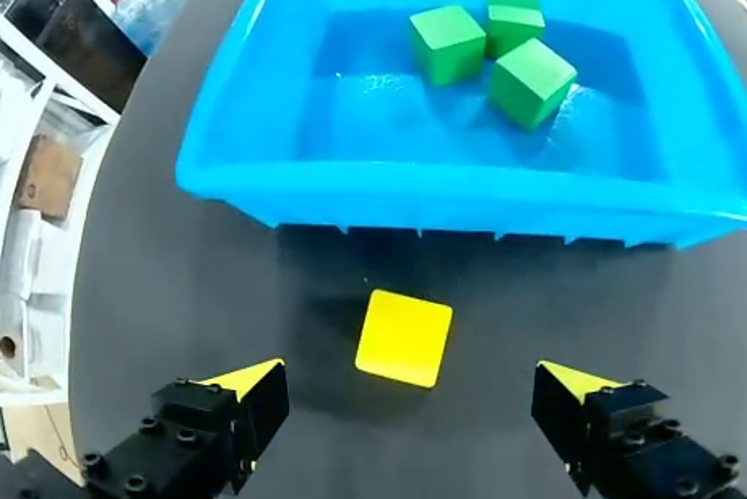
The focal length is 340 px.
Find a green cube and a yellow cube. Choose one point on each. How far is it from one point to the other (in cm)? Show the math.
Green cube: at (449, 39), depth ~ 14.2 cm
Yellow cube: at (405, 327), depth ~ 12.1 cm
Difference in the image plane ~ 12.9 cm
Depth difference = 14.2 - 12.1 = 2.1 cm
Straight-line distance = sqrt(difference in the image plane**2 + depth difference**2) = sqrt(12.9**2 + 2.1**2) = 13.1 cm
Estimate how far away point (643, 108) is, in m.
0.162
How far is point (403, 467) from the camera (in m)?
0.136
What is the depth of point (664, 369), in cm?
13.5
